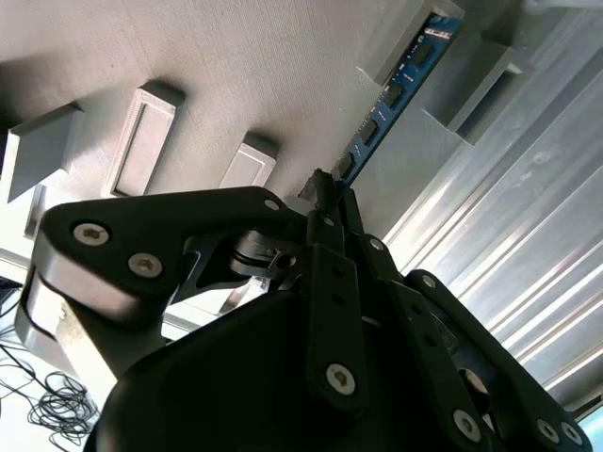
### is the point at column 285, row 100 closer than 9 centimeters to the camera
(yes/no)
No.

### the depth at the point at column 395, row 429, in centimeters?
6.9

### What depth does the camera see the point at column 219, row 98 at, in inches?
6.5

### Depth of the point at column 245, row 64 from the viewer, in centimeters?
15.7

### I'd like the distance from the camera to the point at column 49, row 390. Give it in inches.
56.4

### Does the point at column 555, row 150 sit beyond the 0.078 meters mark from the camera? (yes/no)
Yes.

